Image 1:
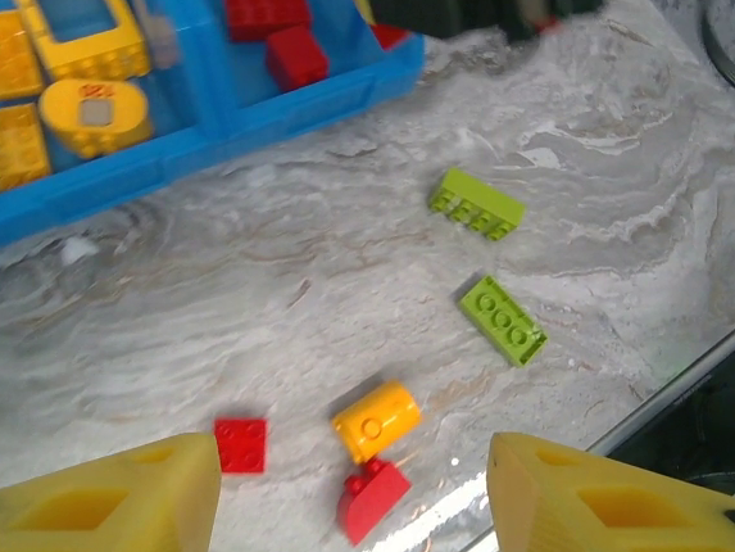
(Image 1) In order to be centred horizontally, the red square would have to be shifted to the right.
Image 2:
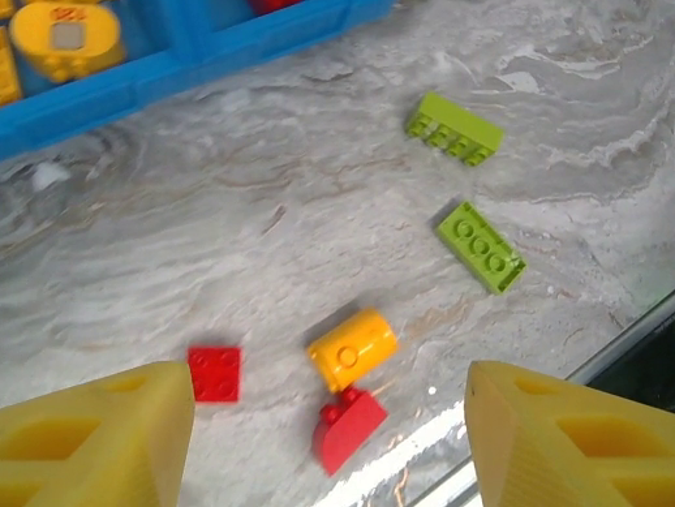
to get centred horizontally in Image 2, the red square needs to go right.
